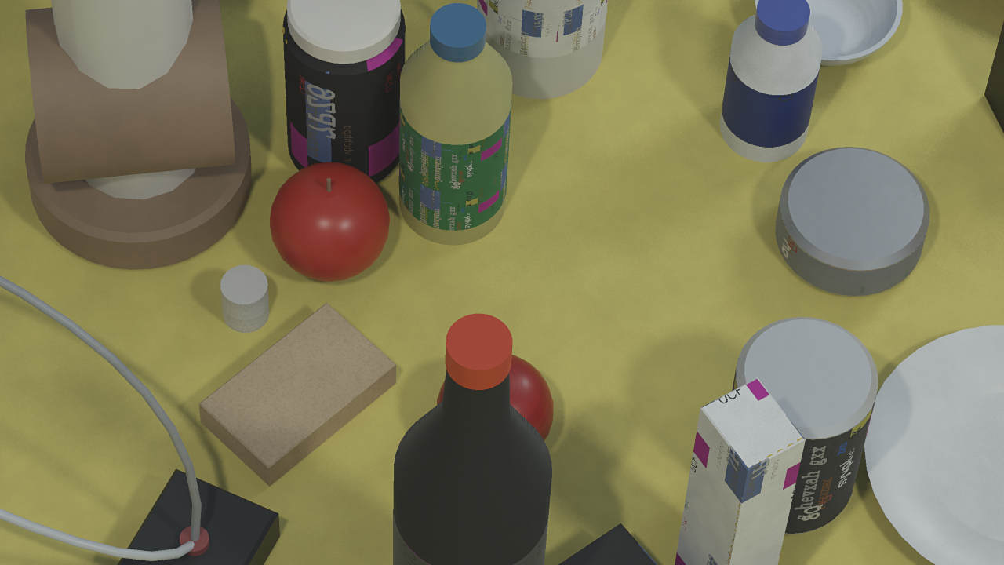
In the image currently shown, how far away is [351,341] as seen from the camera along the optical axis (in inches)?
68.82

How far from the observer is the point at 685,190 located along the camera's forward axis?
1.837m

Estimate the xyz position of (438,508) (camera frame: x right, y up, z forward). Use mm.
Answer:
(-30, -106, 1491)

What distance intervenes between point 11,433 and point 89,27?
0.231 meters

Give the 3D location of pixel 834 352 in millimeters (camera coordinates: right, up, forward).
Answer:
(173, -36, 1649)

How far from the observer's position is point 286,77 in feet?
5.810

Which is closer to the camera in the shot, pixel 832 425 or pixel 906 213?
pixel 832 425

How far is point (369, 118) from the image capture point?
1769 millimetres

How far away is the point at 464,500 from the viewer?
58.41 inches

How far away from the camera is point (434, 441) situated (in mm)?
1478

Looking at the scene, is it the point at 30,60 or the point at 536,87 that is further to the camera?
the point at 536,87

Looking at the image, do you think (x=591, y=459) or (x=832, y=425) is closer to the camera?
(x=832, y=425)

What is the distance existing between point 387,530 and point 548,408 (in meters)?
0.109

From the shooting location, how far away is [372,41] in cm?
172.0

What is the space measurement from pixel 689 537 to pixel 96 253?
1.258 feet

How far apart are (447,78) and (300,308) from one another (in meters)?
0.171

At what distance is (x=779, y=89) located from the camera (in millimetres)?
1790
